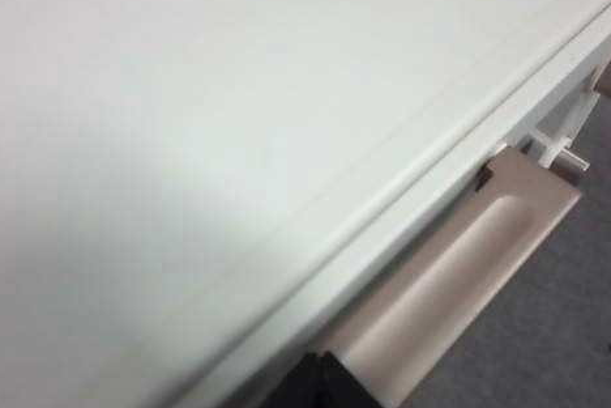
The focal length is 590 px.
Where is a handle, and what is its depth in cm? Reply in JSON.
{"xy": [453, 277], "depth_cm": 14.8}
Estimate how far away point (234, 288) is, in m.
0.136
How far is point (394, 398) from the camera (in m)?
0.132
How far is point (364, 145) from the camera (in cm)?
15.6
